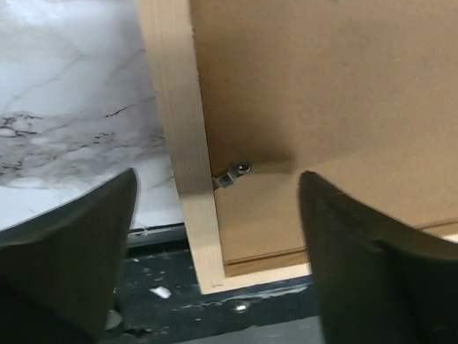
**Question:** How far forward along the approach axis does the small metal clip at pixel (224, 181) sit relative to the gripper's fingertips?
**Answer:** 0.005 m.

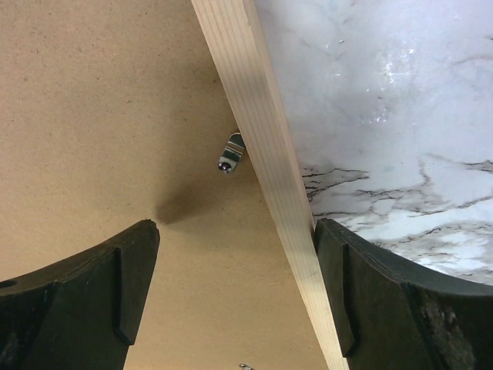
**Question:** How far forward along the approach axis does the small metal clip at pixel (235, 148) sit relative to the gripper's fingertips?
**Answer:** 0.017 m.

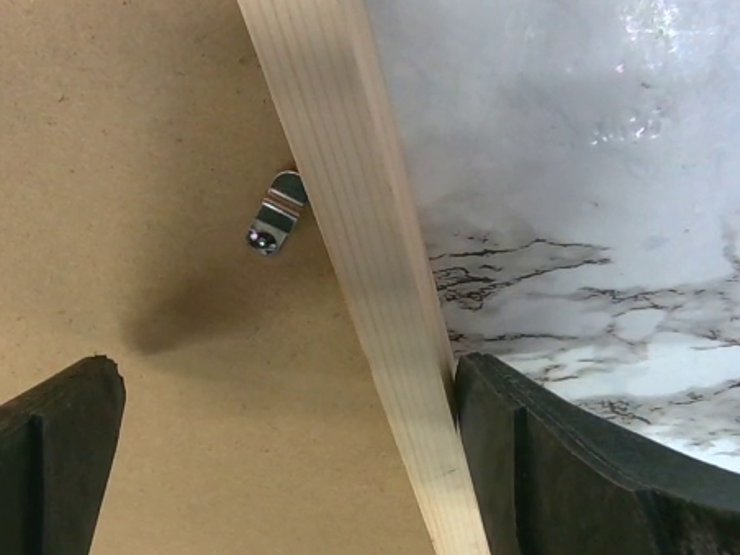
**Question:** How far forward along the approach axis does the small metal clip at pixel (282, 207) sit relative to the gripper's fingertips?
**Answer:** 0.017 m.

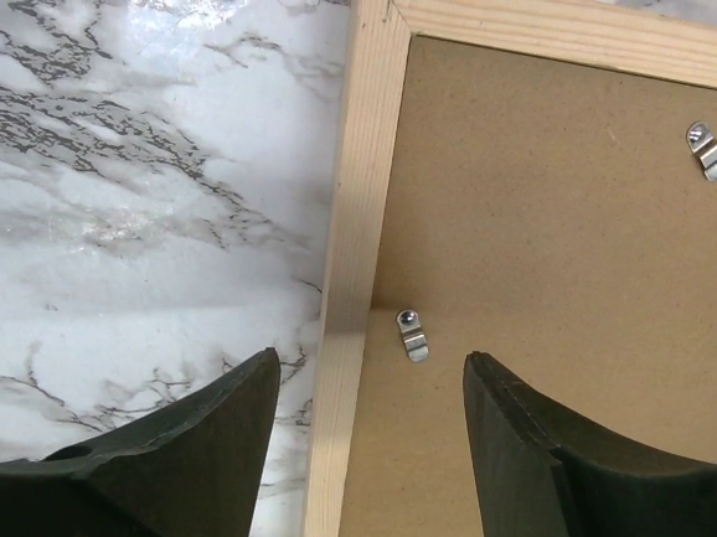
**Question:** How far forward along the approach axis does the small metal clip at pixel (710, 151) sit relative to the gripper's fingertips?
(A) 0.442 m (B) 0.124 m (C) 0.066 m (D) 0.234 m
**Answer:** C

